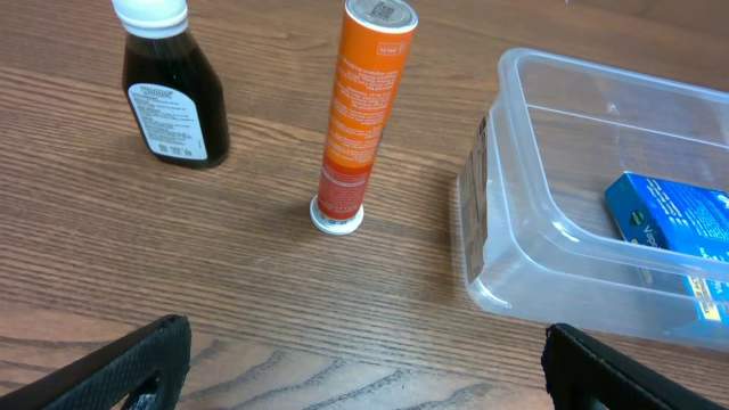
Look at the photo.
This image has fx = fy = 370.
1. To touch the orange tube bottle located at 381,22 and then the white cap located at 153,18, should the gripper travel to the left or right?
Left
2. Is it untrue that the orange tube bottle located at 381,22 is not right of the white cap located at 153,18?
Yes
